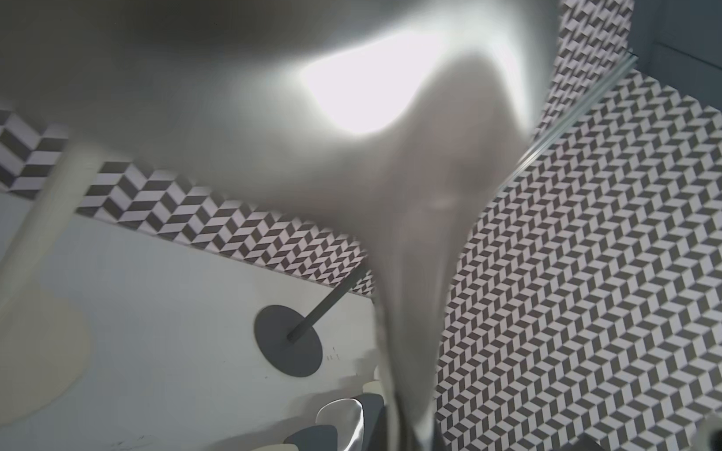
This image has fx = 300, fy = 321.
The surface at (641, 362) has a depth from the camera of 542 mm.
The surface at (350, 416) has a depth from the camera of 476 mm.
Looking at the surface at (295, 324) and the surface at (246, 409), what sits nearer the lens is the surface at (246, 409).
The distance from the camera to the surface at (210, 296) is 499 mm.
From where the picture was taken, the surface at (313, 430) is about 412 mm away.
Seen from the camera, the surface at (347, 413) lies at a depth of 477 mm.
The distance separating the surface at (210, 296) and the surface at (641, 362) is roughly 830 mm.
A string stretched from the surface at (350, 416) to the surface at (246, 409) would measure 165 mm.
